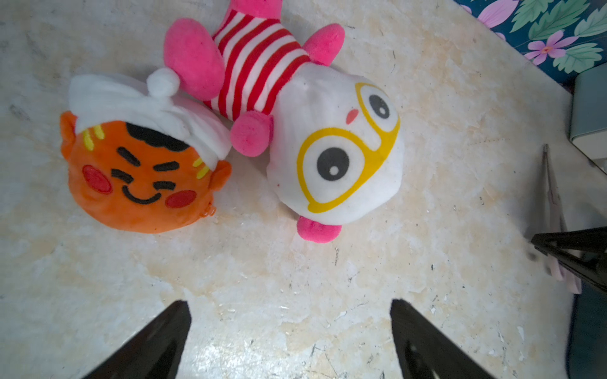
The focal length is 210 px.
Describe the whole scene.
Two plush toys lie on a pale, marbled surface: a round orange one with a smiling face and a white hat, and a pink and white one with yellow glasses and a red-striped top. Two dark gripper fingers reach in from the bottom edge. At the right are another dark gripper holding something thin and pale, and part of a dark blue floral pattern in the top corner.
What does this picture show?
It shows two plush toys on a pale, marbled surface, seen from above a gripper, with another dark gripper at the right edge.
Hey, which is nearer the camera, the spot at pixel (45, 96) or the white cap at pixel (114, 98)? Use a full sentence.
Comparing the spot at pixel (45, 96) and the white cap at pixel (114, 98), the smaller distance from the camera belongs to the white cap at pixel (114, 98).
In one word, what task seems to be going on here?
Tidying
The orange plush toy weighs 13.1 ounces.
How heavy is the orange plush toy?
13.1 ounces
